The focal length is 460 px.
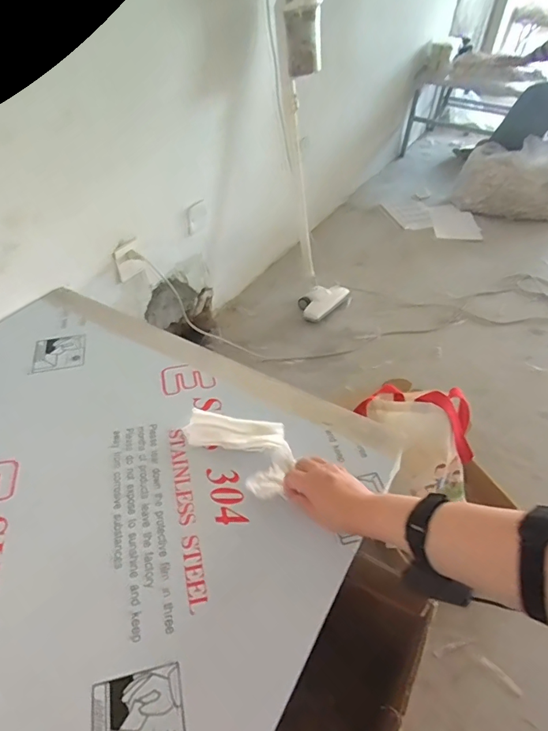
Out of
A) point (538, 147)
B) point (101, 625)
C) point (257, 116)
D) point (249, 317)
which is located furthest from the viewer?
point (538, 147)

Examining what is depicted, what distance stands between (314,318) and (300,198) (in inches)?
15.98

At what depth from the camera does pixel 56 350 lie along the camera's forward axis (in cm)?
83.0

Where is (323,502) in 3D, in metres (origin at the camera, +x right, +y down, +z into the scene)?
(0.060, 0.172, 0.577)

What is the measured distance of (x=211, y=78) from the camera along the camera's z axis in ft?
4.044

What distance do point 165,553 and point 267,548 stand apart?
131mm

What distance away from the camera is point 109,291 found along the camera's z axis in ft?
3.612

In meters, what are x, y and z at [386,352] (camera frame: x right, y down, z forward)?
(0.359, -0.042, 1.503)

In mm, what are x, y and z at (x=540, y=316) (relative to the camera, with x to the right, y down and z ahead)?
(908, -167, 1633)

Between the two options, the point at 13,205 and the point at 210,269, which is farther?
the point at 210,269

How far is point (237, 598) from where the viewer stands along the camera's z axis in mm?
550

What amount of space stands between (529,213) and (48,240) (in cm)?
198.6

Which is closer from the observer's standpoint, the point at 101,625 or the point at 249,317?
the point at 101,625

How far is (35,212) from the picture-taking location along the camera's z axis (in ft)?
3.006

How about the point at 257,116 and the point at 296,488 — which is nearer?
the point at 296,488

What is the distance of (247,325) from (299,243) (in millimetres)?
346

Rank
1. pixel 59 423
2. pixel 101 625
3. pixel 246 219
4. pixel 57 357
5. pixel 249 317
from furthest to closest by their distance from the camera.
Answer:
pixel 249 317, pixel 246 219, pixel 57 357, pixel 59 423, pixel 101 625

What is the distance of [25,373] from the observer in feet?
2.590

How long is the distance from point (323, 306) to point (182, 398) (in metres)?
0.989

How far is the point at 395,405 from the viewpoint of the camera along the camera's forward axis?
994 mm

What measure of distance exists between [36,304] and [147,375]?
1.060 feet

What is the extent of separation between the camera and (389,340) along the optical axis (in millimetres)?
1520

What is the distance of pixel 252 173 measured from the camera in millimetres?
1430
